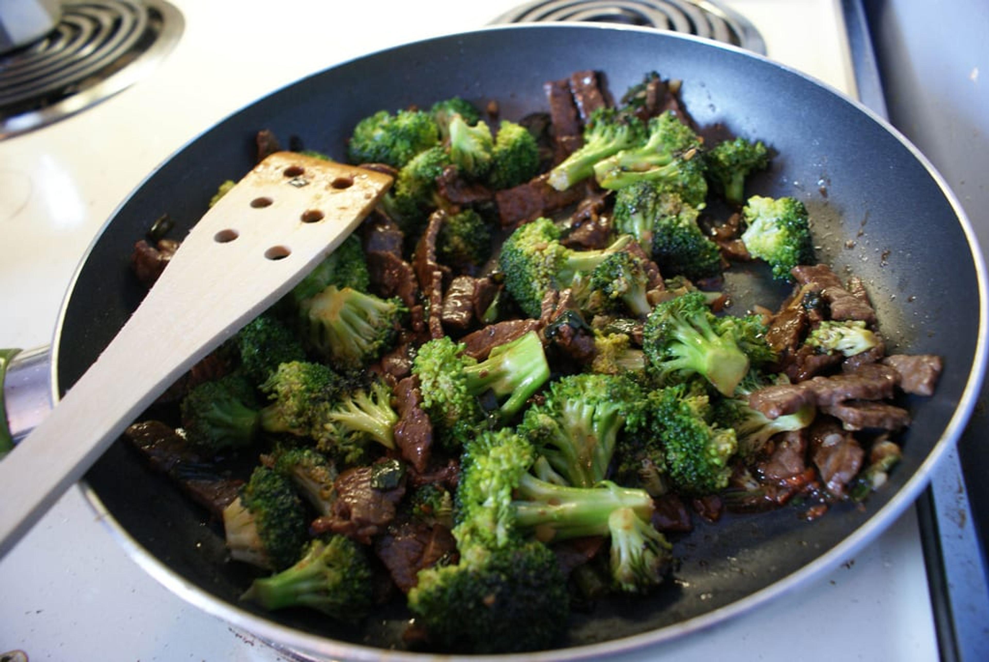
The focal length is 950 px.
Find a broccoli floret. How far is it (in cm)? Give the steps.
Pixel: (548, 508)
Endpoints: (461, 476), (667, 549)
Apparent size = √((667 − 461)² + (549 − 476)²) = 219 px
Physical size ≈ 6.2 cm
Depth = focal length × physical size / apparent size = 950 × 6.2 / 219 = 26.9 cm
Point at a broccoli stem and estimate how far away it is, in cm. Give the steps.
Pixel: (574, 508)
Endpoints: (516, 509), (653, 506)
Apparent size = √((653 − 516)² + (509 − 506)²) = 137 px
Physical size ≈ 3.9 cm
Depth = focal length × physical size / apparent size = 950 × 3.9 / 137 = 27.0 cm
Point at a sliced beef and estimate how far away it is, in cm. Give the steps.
Pixel: (826, 391)
Endpoints: (749, 403), (895, 377)
Apparent size = √((895 − 749)² + (403 − 377)²) = 148 px
Physical size ≈ 4.4 cm
Depth = focal length × physical size / apparent size = 950 × 4.4 / 148 = 28.2 cm
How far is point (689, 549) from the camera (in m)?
0.28
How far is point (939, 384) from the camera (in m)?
0.28
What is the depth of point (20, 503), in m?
0.25
